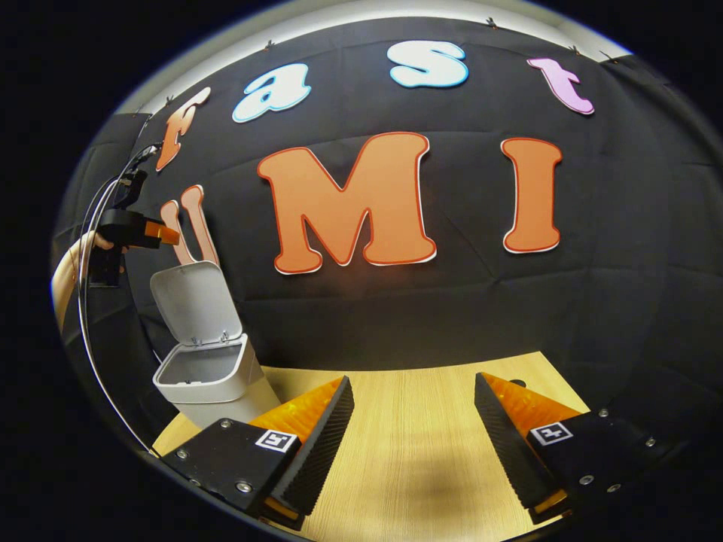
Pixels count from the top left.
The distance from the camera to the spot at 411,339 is 58.4 cm.
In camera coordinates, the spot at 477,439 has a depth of 33.6 cm.
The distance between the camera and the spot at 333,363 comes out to 66.6 cm.
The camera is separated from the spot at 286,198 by 49.3 cm.
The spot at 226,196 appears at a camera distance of 51.0 cm.
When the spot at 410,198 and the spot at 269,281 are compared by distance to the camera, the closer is the spot at 410,198.
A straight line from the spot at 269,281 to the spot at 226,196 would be 27.3 cm long.
